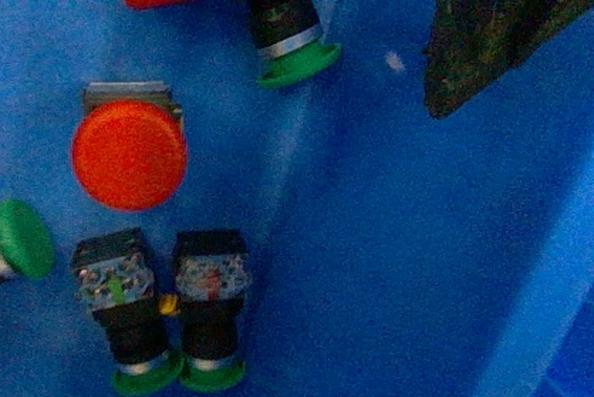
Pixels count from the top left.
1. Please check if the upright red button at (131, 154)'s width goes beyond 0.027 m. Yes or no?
yes
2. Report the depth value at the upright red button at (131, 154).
The range from the camera to the upright red button at (131, 154) is 0.198 m.
